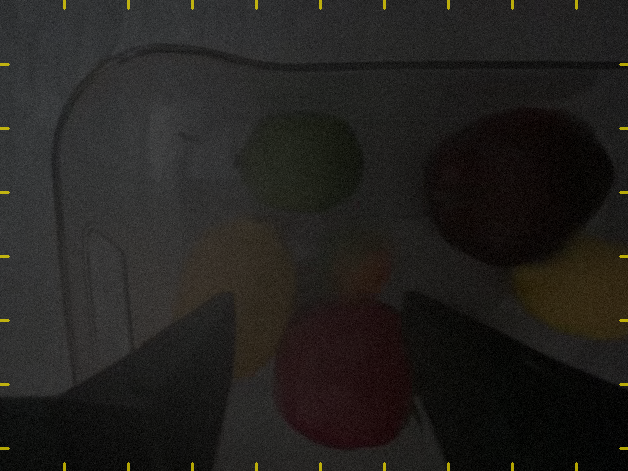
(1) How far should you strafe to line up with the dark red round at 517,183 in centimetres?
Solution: 8.4 centimetres right.
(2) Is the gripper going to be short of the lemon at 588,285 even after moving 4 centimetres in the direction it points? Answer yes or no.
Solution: Yes.
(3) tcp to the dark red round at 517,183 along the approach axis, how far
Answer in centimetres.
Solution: Approximately 6.9 centimetres.
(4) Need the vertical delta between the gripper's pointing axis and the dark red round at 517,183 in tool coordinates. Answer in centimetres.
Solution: 1.9 centimetres up.
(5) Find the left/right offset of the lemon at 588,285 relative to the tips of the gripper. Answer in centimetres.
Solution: 13.2 centimetres right.
